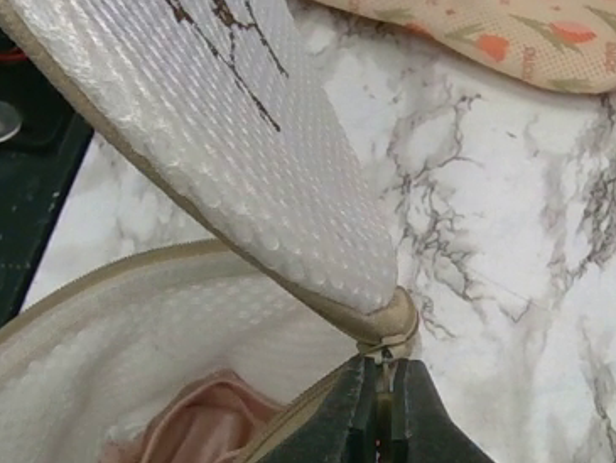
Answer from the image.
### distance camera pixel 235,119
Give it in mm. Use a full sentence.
The z-distance from the camera to pixel 235,119 is 134 mm.

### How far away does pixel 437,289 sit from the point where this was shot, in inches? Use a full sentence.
Pixel 437,289 has a depth from the camera of 15 in.

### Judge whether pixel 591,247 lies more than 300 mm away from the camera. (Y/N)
Y

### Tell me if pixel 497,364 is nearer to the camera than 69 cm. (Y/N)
Y

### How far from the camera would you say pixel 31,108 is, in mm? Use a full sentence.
Pixel 31,108 has a depth from the camera of 448 mm.

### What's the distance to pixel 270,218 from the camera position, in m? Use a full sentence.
The camera is separated from pixel 270,218 by 0.13 m.

